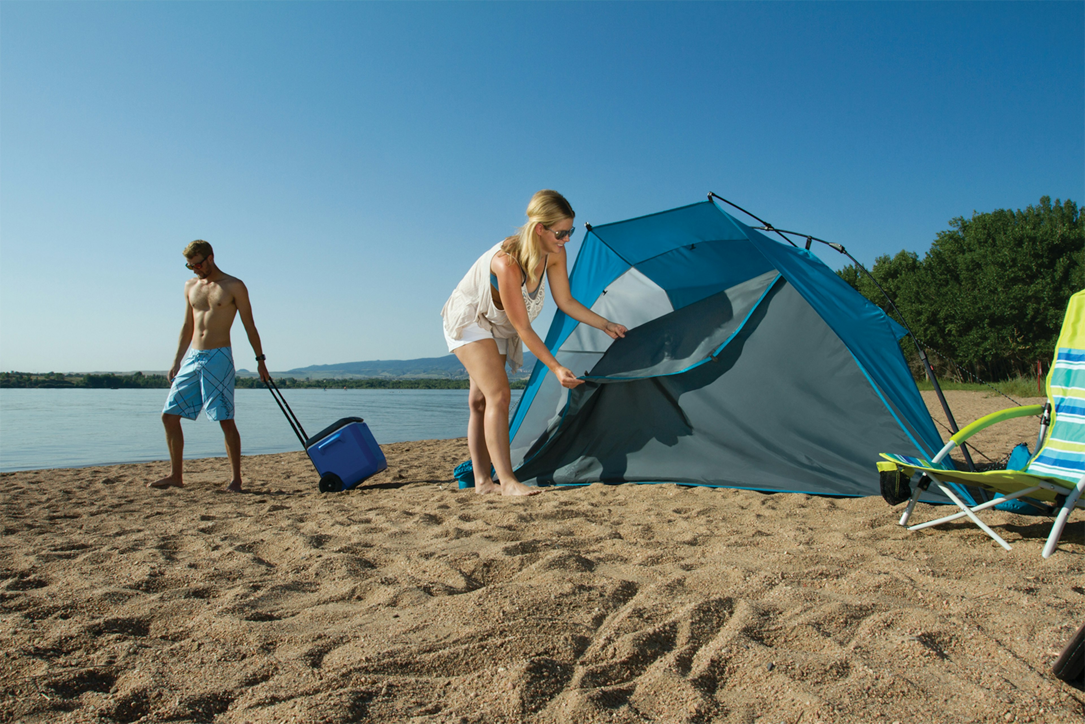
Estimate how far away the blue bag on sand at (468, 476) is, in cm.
370.9
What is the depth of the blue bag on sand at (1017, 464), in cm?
278.3
